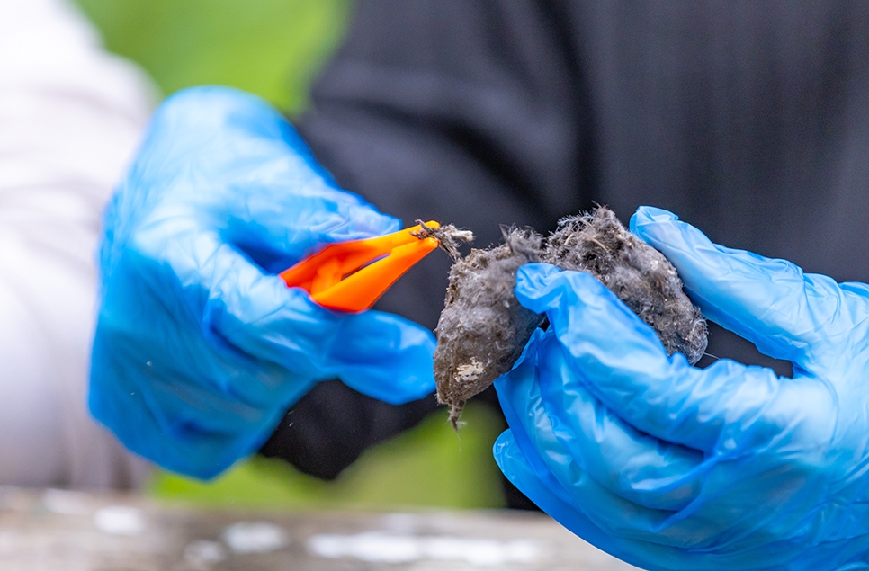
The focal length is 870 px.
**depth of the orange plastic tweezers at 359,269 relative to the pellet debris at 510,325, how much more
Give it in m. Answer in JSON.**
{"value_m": 0.041}

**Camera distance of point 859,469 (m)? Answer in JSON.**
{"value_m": 0.192}

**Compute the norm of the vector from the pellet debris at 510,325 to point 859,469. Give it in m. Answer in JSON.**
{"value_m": 0.083}

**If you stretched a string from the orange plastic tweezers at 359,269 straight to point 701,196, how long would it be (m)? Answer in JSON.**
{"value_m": 0.139}

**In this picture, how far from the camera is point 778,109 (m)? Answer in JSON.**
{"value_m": 0.296}

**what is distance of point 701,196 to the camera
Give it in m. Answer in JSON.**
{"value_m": 0.311}

